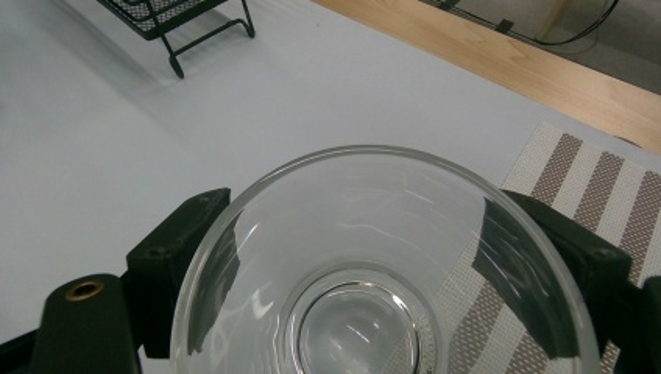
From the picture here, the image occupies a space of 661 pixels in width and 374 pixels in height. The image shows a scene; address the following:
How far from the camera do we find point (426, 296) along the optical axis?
0.13 metres

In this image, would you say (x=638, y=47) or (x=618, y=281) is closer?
(x=618, y=281)

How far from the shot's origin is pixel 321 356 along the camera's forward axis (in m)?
0.12

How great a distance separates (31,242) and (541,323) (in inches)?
8.58

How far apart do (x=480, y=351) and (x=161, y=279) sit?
4.21 inches

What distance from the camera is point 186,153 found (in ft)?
0.64

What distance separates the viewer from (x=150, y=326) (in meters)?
0.07

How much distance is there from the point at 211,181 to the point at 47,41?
0.19m

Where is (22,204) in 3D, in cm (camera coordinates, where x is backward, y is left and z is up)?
(-18.0, 16.4, -0.9)

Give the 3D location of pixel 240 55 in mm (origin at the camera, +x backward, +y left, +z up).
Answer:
(-239, 62, 94)

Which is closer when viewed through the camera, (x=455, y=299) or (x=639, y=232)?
(x=455, y=299)

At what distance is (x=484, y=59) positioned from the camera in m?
0.27

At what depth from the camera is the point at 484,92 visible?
0.22m

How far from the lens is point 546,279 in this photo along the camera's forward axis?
0.240 feet

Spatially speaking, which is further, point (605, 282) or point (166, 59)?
point (166, 59)

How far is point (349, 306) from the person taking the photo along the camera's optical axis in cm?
12.6

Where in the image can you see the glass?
(385, 273)

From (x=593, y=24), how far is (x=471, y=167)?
1.35 m
